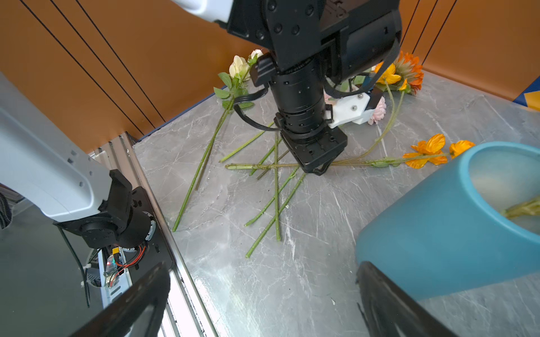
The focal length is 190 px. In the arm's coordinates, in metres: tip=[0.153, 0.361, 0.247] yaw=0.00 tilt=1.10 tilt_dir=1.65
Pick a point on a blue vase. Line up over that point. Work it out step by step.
Blue vase: at (441, 242)
Spot straight below the gripper: (287, 295)
Offset right in the picture ≈ 0.127 m
Offset up in the picture ≈ 0.022 m
Picture right, in the arm's axes = (cos(yaw), sin(yaw)) = (cos(0.00), sin(0.00)) = (1.000, 0.000)
Picture up, in the arm's axes = (-sin(yaw), cos(yaw)) = (0.000, 1.000)
Move = offset right × picture right + offset up × picture up = 0.127 × (1.000, 0.000) + 0.022 × (0.000, 1.000) = (0.127, 0.022) m
New position = tip + move = (0.153, 0.361) + (0.127, 0.022) = (0.280, 0.383) m
Length of the move = √(0.127² + 0.022²) = 0.129 m
Lined up before moving (within 0.02 m)? 0.129 ≥ 0.02, so no
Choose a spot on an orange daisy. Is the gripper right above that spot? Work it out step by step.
Orange daisy: at (428, 148)
Spot straight below the gripper: (287, 295)
Offset right in the picture ≈ 0.279 m
Offset up in the picture ≈ 0.207 m
Picture right, in the arm's axes = (cos(yaw), sin(yaw)) = (cos(0.00), sin(0.00)) = (1.000, 0.000)
Picture up, in the arm's axes = (-sin(yaw), cos(yaw)) = (0.000, 1.000)
Move = offset right × picture right + offset up × picture up = 0.279 × (1.000, 0.000) + 0.207 × (0.000, 1.000) = (0.279, 0.207) m
New position = tip + move = (0.153, 0.361) + (0.279, 0.207) = (0.432, 0.568) m
Length of the move = √(0.279² + 0.207²) = 0.347 m
Lined up (within 0.02 m)? 0.347 ≥ 0.02, so no
